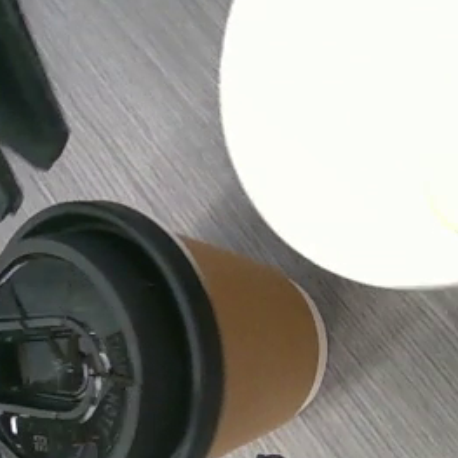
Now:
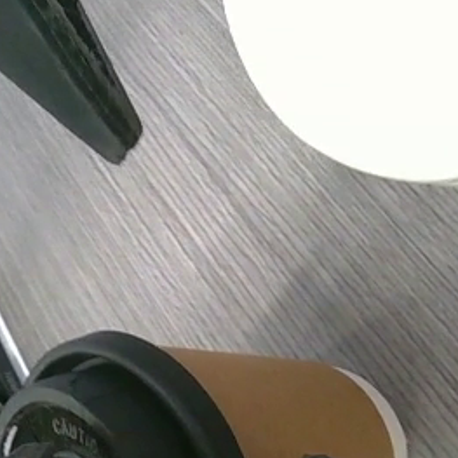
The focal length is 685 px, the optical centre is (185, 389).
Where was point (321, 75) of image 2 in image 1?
[299, 196]
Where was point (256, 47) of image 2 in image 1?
[248, 165]
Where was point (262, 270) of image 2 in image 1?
hidden
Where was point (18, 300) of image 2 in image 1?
out of view
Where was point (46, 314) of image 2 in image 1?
out of view
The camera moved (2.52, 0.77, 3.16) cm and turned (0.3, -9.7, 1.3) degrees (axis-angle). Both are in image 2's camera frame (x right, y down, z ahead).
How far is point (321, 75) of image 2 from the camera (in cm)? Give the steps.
In image 1: (299, 196)
Lens distortion: small
Corrected for the turn = (299, 196) rotated by (-0.3, 9.7, -1.3) degrees = (418, 188)
Parallax in y = 188 - 75 = 113 px
Pixels from centre = 188 - 389 = -201 px
Depth = (focal length · move down - pixels from centre · move ahead) / parallax = (685 · 0.77 - (-201) · 3.16) / 113 = (527.45 - (-635.16)) / 113 = 1162.61 / 113 = 10.3 cm
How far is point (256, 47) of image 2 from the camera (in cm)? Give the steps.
In image 1: (248, 165)
Lens distortion: small
Corrected for the turn = (248, 165) rotated by (-0.3, 9.7, -1.3) degrees = (362, 160)
Parallax in y = 160 - 47 = 113 px
Pixels from centre = 160 - 389 = -229 px
Depth = (focal length · move down - pixels from centre · move ahead) / parallax = (685 · 0.77 - (-229) · 3.16) / 113 = (527.45 - (-723.64)) / 113 = 1251.09 / 113 = 11.1 cm
